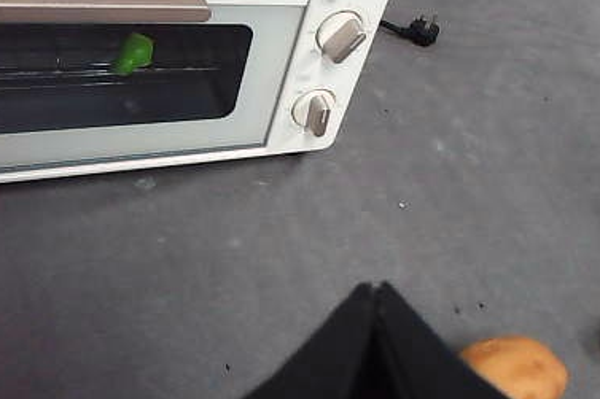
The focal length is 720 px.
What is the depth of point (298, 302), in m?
0.532
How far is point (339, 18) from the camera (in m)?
0.513
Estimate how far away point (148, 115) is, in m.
0.516
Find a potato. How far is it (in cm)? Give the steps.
Pixel: (518, 366)
Opposite edges: (485, 339), (561, 397)
Apparent size = √((561 - 485)² + (397 - 339)²) = 96 px
True size ≈ 6.2 cm
Distance from the camera = focal length · true size / apparent size = 720 · 6.2 / 96 = 46.5 cm
